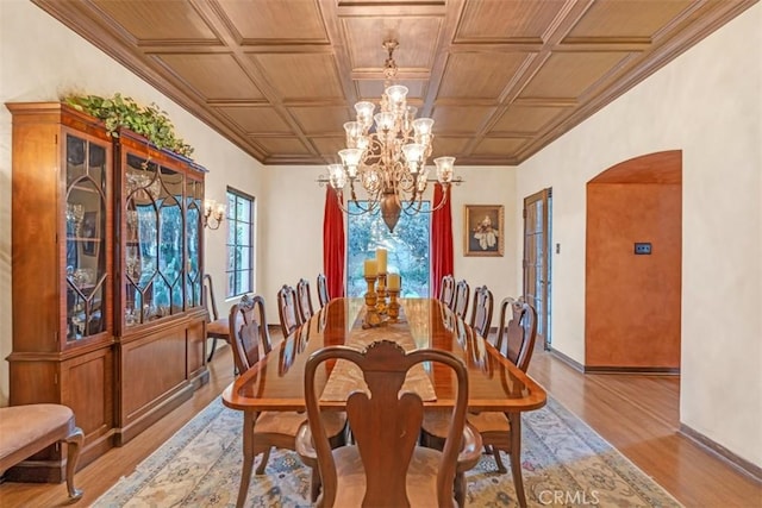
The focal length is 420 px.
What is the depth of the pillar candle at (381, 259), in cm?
279.7
